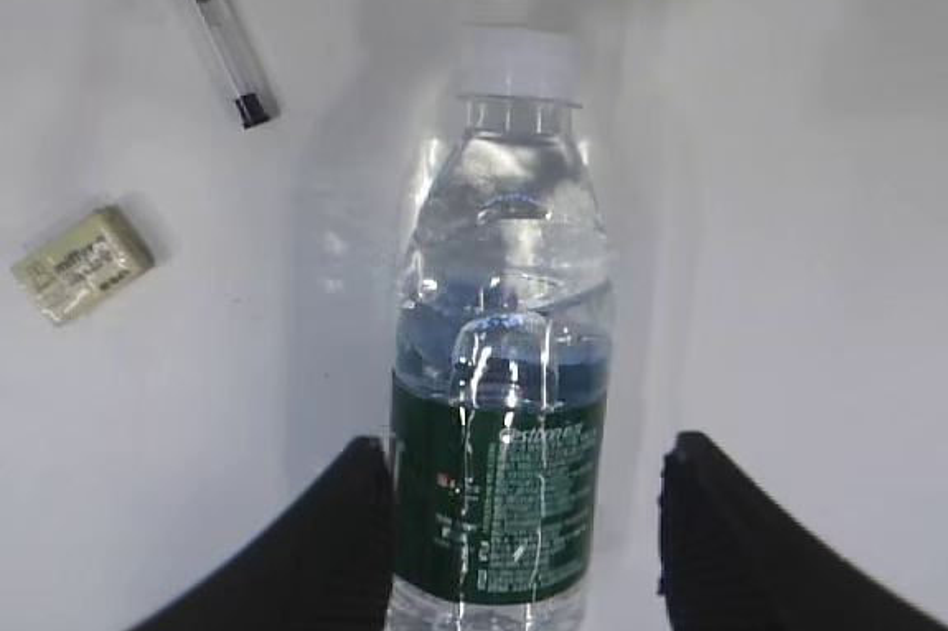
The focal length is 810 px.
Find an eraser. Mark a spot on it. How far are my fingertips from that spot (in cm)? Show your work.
Where the fingertips would meet: pixel (522, 459), depth ≈ 12.1 cm
Eraser: pixel (83, 264), depth ≈ 23.7 cm
Ahead = object depth − fingertip depth = 23.7 − 12.1 = 11.6 cm
Right of the fingertips ≈ -12.9 cm
Down from the fingertips ≈ -3.3 cm
Straight-line distance = √(ahead² + right² + down²) = √(11.6² + (-12.9)² + (-3.3)²) = 17.7 cm
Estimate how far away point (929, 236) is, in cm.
25.6
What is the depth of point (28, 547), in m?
0.271
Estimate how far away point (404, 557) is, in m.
0.221
